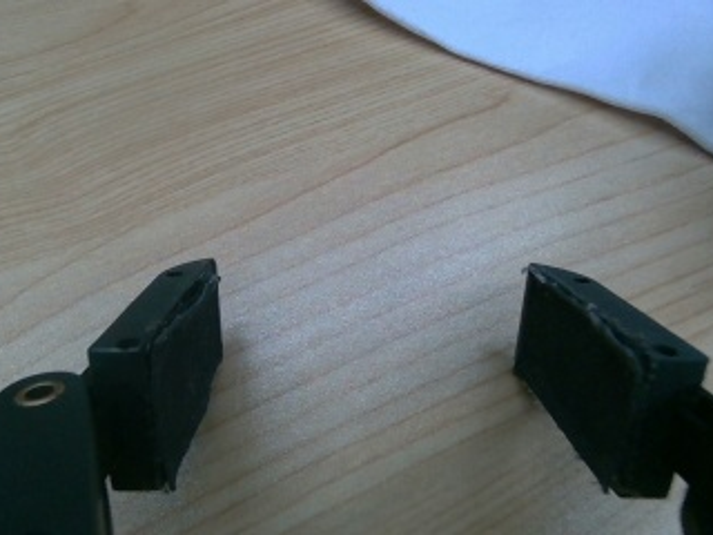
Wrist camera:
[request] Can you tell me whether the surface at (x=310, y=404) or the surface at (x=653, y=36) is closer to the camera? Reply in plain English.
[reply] The surface at (x=310, y=404) is the nearer one.
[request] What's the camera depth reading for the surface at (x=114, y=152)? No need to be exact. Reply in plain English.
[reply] Approximately 13 cm.
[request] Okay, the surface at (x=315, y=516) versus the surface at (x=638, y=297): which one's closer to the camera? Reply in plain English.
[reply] the surface at (x=315, y=516)
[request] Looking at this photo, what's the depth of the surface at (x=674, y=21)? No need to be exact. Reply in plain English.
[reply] 16 cm.
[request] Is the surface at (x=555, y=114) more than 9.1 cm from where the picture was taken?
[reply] Yep.
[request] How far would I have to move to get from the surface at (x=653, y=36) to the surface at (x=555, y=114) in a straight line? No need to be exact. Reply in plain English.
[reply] Close to 5 cm.
